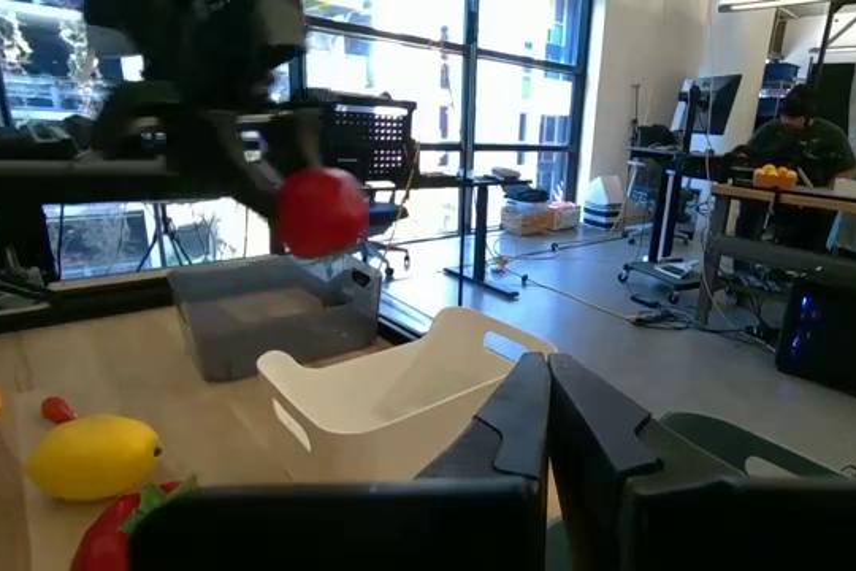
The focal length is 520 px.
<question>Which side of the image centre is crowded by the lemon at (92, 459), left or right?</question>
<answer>left</answer>
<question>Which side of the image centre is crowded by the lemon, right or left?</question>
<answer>left</answer>
